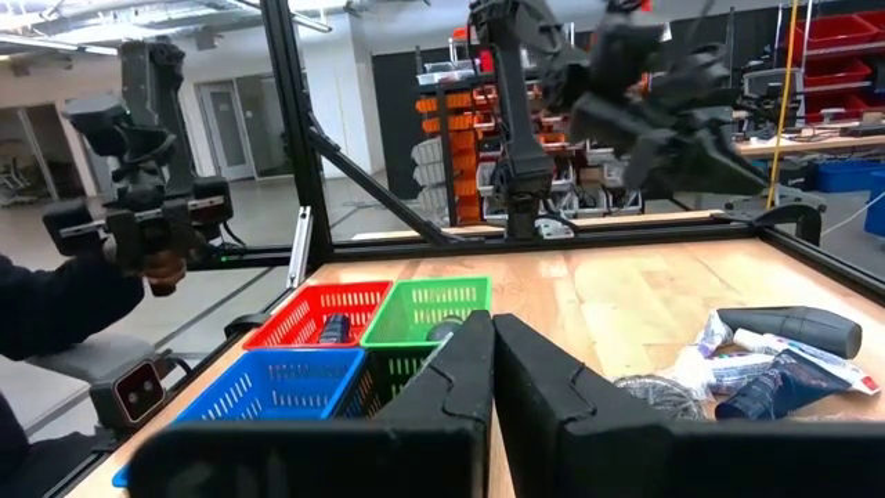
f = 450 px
(1) Of the two sideways gaps around the red tray seen at (293,329), is the gap to the left border the larger one?
A: yes B: no
Solution: B: no
(2) Going by the picture, should the blue tray seen at (284,385) be shifted right or left to make it more off-centre?
A: right B: left
Solution: B: left
